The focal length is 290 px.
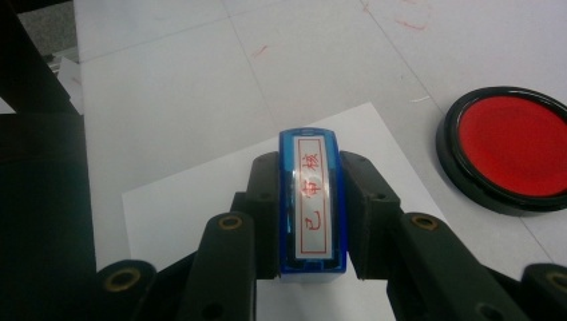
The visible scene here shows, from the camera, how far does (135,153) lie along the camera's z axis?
164mm

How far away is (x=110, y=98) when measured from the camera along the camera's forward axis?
7.14 inches

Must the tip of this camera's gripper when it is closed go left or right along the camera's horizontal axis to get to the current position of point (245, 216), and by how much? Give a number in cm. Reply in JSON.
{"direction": "left", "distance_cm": 1.8}

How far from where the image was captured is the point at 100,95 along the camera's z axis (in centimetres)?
18.3

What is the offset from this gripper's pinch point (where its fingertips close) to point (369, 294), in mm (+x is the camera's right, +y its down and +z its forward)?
(30, 51, 15)

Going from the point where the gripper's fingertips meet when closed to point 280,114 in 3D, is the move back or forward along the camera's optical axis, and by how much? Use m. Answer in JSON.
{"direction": "forward", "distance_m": 0.057}

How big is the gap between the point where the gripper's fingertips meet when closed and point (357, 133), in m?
0.064

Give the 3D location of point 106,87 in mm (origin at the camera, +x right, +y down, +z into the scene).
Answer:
(-113, -47, 185)

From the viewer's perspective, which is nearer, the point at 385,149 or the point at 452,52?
the point at 385,149

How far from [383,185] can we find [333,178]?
0.015 meters

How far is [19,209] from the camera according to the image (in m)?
0.159

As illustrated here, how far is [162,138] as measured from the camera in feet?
0.549

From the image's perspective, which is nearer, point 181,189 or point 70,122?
point 181,189

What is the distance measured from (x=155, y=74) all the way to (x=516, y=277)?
0.732ft

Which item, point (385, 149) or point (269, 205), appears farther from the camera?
point (385, 149)

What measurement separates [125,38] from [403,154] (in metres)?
0.199

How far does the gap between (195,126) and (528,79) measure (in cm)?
19.9

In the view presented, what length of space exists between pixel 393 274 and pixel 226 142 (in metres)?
0.115

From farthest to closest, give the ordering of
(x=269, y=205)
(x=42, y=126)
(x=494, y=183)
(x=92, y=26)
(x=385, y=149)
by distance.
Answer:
(x=42, y=126) → (x=92, y=26) → (x=385, y=149) → (x=494, y=183) → (x=269, y=205)

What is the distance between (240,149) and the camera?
162 mm

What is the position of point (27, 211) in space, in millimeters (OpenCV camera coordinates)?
(-139, 28, 158)

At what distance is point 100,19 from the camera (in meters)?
0.211

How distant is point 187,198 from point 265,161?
0.069 m

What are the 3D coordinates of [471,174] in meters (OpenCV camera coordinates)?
(0.089, 0.006, 0.135)

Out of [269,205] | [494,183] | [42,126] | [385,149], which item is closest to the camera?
[269,205]

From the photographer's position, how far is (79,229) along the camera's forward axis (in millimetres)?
153

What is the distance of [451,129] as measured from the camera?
146mm
